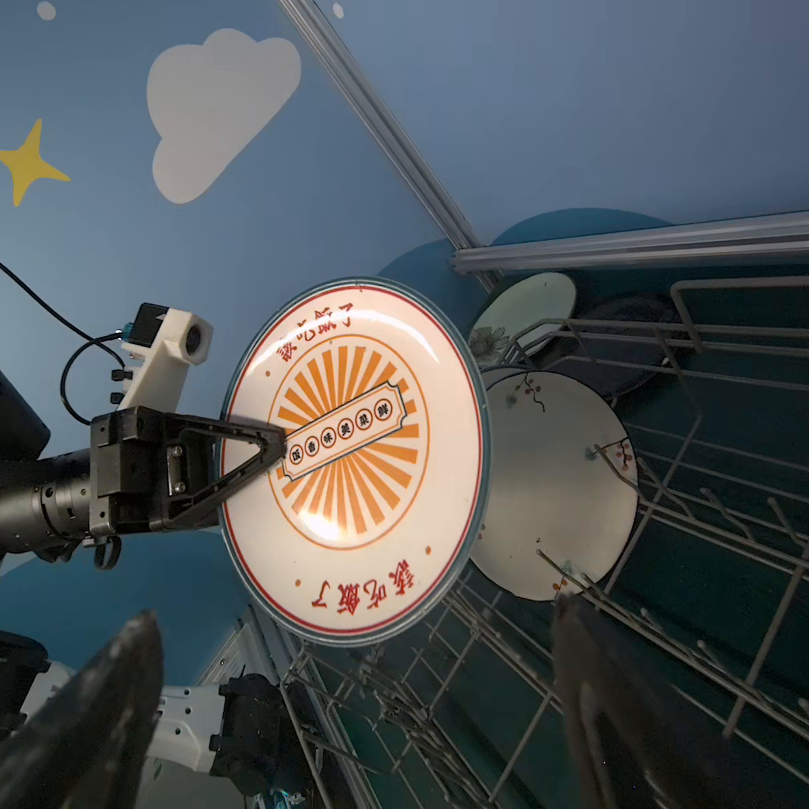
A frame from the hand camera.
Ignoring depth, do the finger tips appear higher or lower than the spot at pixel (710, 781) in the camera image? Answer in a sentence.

In the camera image, the finger tips appear higher than the spot at pixel (710, 781).

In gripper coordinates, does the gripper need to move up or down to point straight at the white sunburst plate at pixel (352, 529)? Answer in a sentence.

You'd move down.

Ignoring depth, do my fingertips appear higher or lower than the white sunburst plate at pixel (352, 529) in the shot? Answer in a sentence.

The fingertips are lower in the shot.

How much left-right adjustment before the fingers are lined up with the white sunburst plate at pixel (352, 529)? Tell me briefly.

0.7 centimetres right, roughly.

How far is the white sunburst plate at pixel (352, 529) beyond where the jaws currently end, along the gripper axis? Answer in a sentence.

It's 11.5 centimetres.

